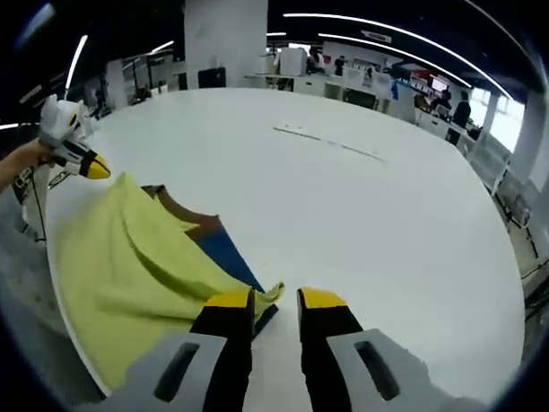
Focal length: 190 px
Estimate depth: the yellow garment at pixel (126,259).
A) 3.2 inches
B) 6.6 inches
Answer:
B) 6.6 inches
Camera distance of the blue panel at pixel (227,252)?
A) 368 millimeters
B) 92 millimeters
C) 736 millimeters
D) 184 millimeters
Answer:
D) 184 millimeters
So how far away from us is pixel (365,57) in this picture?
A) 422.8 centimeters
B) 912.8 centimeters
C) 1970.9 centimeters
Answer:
A) 422.8 centimeters
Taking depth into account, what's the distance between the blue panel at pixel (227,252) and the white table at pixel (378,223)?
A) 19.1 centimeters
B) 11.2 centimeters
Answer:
A) 19.1 centimeters
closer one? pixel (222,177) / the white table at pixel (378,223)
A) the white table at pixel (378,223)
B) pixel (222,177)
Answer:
A) the white table at pixel (378,223)
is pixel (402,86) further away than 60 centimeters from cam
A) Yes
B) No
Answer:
A) Yes
